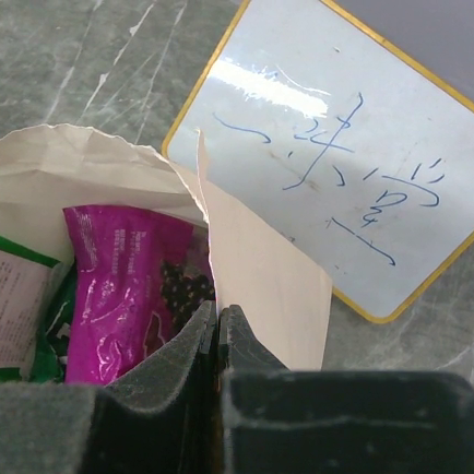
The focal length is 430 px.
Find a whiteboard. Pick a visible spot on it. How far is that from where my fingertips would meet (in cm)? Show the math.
Where the fingertips would meet: at (229, 307), depth ≈ 14.9 cm
Whiteboard: at (379, 169), depth ≈ 39.6 cm
Forward = object depth - fingertip depth = 39.6 - 14.9 = 24.7 cm
Right of the fingertips ≈ 13.3 cm
Down from the fingertips ≈ -9.9 cm
Distance = √(forward² + right² + down²) = √(24.7² + 13.3² + (-9.9)²) = 29.7 cm
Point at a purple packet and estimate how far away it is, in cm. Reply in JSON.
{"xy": [122, 319], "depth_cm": 28.6}
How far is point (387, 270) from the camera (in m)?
0.420
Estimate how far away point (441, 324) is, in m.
0.462
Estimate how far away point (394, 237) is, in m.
0.409
